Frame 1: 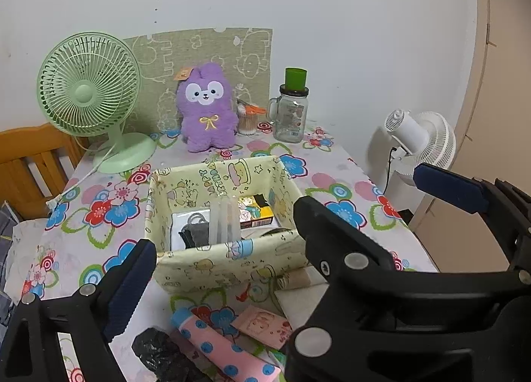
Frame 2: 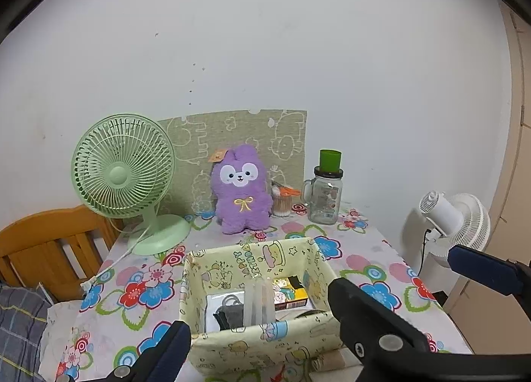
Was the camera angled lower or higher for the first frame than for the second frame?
lower
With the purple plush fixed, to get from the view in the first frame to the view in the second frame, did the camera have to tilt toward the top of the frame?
yes
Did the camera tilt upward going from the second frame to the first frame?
no
